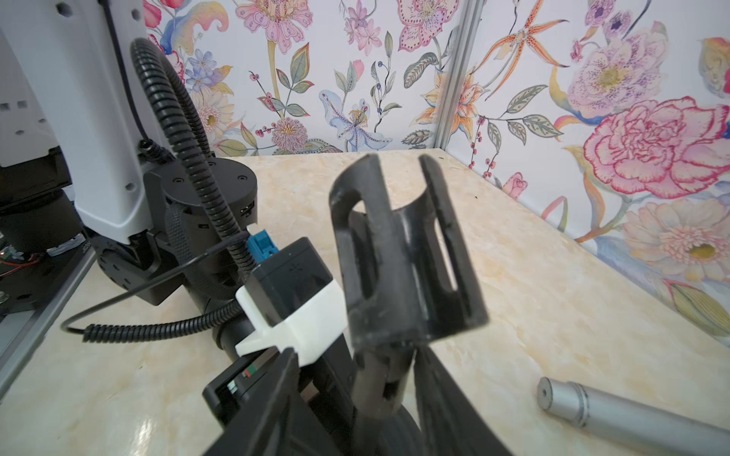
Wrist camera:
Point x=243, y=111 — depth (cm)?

Approximately 59.9 cm

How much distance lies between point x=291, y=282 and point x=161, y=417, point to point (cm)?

Approximately 19.2 cm

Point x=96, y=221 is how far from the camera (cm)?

Approximately 17.3 cm

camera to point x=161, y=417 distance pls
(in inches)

Approximately 8.0 in

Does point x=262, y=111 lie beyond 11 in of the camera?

Yes

